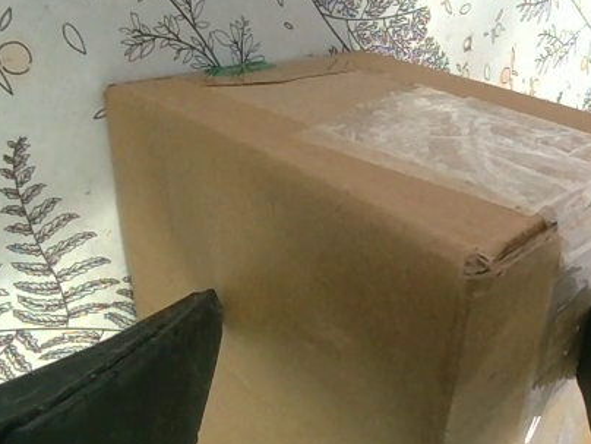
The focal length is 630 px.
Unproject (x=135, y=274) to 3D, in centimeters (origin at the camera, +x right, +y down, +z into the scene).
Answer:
(-4.5, 1.5, 19.0)

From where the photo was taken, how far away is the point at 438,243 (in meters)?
0.096

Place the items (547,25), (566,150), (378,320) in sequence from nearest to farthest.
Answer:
(378,320) → (566,150) → (547,25)

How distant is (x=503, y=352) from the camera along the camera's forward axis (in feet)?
0.352

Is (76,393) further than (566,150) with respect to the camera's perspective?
No

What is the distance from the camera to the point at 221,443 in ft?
0.585

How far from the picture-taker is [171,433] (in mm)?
119

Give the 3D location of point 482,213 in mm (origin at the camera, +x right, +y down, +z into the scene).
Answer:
(32, -2, 104)

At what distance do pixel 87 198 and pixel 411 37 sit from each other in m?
0.134

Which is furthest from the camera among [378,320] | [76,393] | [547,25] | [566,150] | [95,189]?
[547,25]

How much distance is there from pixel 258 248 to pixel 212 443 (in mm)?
76

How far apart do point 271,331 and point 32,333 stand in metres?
0.079

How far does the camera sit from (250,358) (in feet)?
0.497

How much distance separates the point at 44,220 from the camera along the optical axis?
17.5 cm

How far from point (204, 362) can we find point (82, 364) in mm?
40

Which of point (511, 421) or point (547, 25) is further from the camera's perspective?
point (547, 25)

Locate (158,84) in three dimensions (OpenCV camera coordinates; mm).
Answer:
(-35, -36, 172)

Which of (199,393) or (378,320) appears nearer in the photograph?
(378,320)

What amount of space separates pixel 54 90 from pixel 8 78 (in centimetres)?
1.1

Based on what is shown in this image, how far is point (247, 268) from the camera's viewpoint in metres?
0.141

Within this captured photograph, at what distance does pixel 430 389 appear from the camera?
104 mm

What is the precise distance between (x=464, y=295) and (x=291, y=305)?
4.6 cm

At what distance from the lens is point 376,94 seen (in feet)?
0.563
